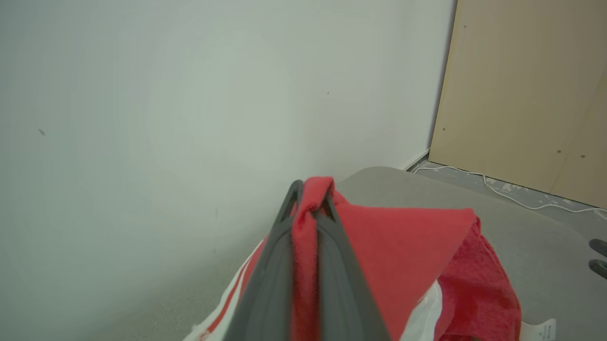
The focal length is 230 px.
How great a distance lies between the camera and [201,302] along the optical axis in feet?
0.983

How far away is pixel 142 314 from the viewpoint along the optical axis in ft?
0.953

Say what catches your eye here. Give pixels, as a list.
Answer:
- beige panel [522, 94]
- red fabric [403, 246]
